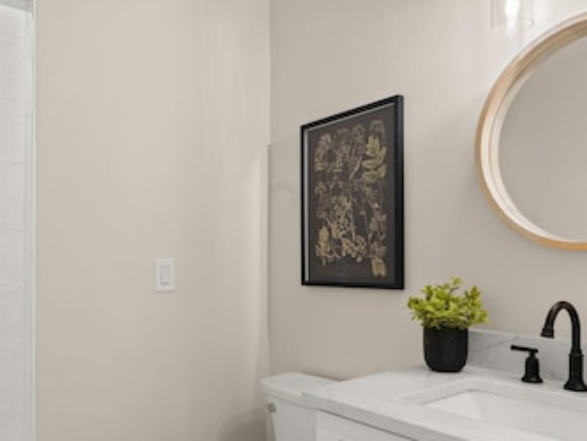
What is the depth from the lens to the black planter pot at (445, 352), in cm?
139.9
